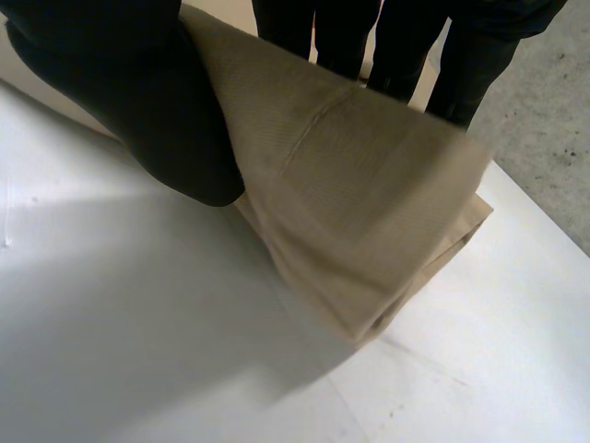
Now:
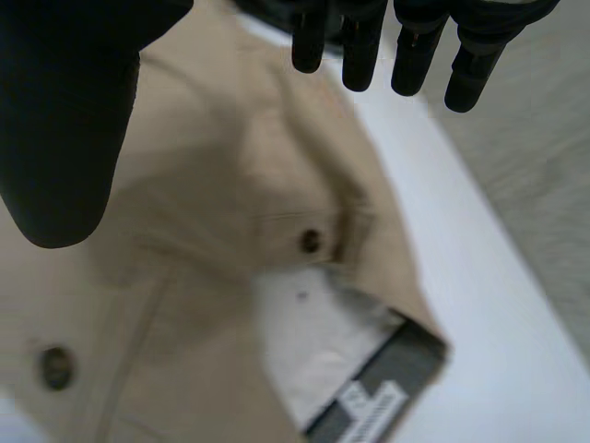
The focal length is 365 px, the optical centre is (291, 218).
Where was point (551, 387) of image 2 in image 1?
[573, 255]
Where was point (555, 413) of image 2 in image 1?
[587, 276]
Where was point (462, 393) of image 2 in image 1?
[507, 257]
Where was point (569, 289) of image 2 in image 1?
[567, 155]
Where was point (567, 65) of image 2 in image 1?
out of view
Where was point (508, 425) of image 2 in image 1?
[557, 285]
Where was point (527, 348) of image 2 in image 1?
[541, 222]
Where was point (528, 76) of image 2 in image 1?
out of view
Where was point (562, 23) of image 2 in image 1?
out of view
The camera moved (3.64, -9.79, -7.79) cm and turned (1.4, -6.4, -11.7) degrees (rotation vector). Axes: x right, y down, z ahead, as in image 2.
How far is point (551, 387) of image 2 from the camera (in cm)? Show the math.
In image 1: (573, 255)
Lens distortion: small
Corrected for the turn = (573, 255) rotated by (-1.4, 6.4, 11.7) degrees = (630, 335)
Disparity in x = 630 - 551 = 79 px
Pixels from centre = 630 - 291 = 339 px
Depth = (focal length * move right - pixels from centre * move ahead) / disparity = (365 * 3.64 - 339 * (-7.79)) / 79 = (1328.6 - (-2640.81)) / 79 = 3969.41 / 79 = 50.2 cm
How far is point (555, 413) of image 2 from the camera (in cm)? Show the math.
In image 1: (587, 276)
Lens distortion: small
Corrected for the turn = (587, 276) rotated by (-1.4, 6.4, 11.7) degrees = (642, 362)
Disparity in x = 642 - 555 = 87 px
Pixels from centre = 642 - 291 = 351 px
Depth = (focal length * move right - pixels from centre * move ahead) / disparity = (365 * 3.64 - 351 * (-7.79)) / 87 = (1328.6 - (-2734.29)) / 87 = 4062.89 / 87 = 46.7 cm
